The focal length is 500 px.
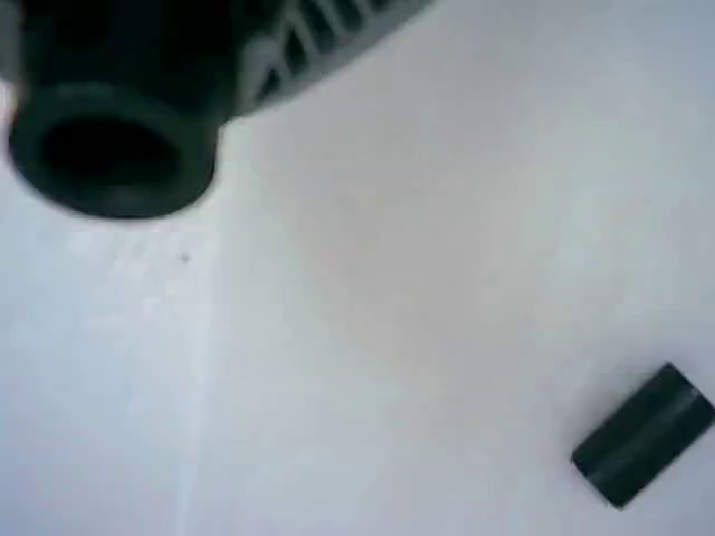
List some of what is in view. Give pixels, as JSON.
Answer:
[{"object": "held sleeve", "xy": [112, 145]}]

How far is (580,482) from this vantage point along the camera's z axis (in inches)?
8.54

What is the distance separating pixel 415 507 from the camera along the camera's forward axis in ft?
0.707

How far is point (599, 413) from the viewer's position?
0.227 m
